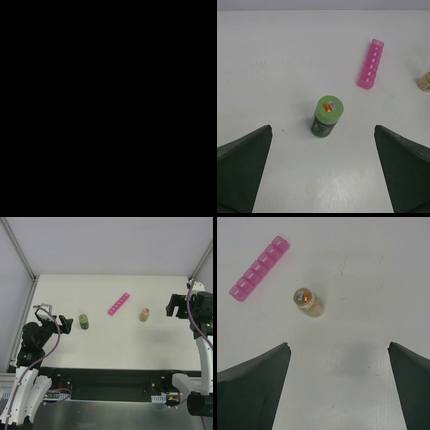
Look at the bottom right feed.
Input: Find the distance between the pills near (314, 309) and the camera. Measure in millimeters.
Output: 373 mm.
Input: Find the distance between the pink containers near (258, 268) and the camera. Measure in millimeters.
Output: 444 mm.
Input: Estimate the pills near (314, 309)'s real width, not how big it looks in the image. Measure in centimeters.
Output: 4.6 cm.
